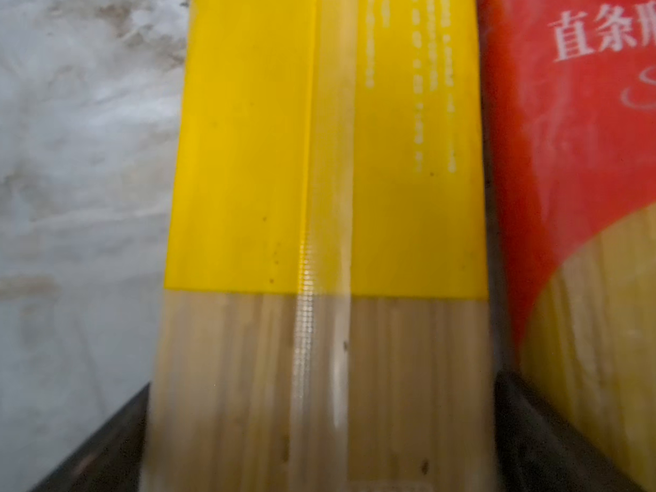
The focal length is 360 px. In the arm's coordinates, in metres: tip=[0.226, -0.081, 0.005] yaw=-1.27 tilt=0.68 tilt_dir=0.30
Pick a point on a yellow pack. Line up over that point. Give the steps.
Yellow pack: pixel (331, 137)
Spot straight below the gripper: (334, 405)
Offset right in the picture ≈ 0.000 m
Offset up in the picture ≈ 0.060 m
Picture right, in the arm's axes = (cos(yaw), sin(yaw)) = (cos(-1.27), sin(-1.27)) = (0.296, -0.955)
Picture up, in the arm's axes = (-sin(yaw), cos(yaw)) = (0.955, 0.296)
Move = offset right * picture right + offset up * picture up = 0.000 * (0.296, -0.955) + 0.060 * (0.955, 0.296) = (0.057, 0.018) m
Goal = tip + move = (0.226, -0.081) + (0.057, 0.018) = (0.283, -0.063) m
Distance to move = sqrt(0.057^2 + 0.018^2) = 0.060 m
Already lined up (within 0.02 m)? 0.060 >= 0.02, so no
